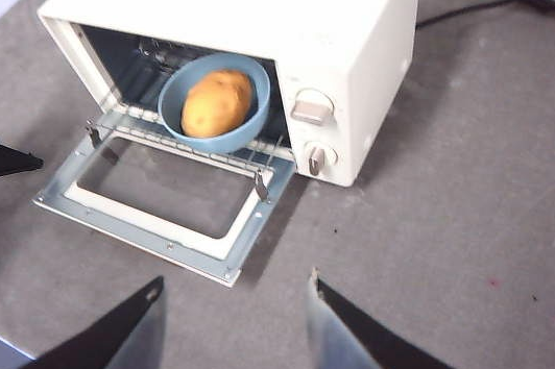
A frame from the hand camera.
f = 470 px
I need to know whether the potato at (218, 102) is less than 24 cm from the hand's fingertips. no
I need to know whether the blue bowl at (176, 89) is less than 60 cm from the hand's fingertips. yes
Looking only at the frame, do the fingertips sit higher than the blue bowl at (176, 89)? no
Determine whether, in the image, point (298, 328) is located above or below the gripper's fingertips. below
